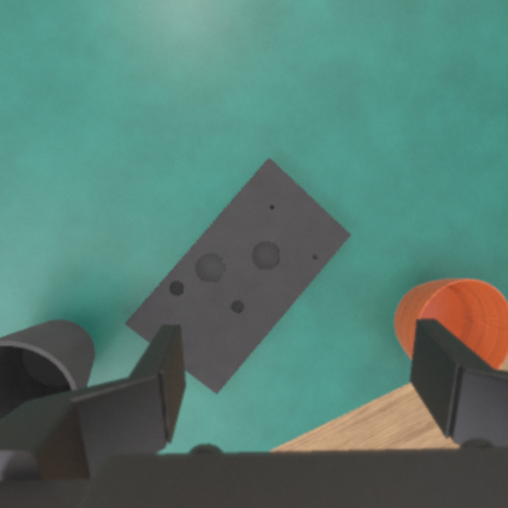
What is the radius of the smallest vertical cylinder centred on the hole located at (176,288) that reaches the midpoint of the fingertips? 44 millimeters
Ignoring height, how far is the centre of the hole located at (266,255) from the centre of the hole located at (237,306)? 55 millimeters
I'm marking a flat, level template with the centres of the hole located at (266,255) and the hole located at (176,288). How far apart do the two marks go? 87 millimeters
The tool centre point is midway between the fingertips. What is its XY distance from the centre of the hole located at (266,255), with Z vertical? 47 millimeters
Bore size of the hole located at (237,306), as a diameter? 12 millimeters
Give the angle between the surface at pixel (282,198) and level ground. 0 degrees
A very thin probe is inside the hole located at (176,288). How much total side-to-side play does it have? 14 millimeters
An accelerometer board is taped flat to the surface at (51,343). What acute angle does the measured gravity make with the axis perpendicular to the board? 83 degrees
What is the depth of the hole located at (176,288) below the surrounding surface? 7 millimeters
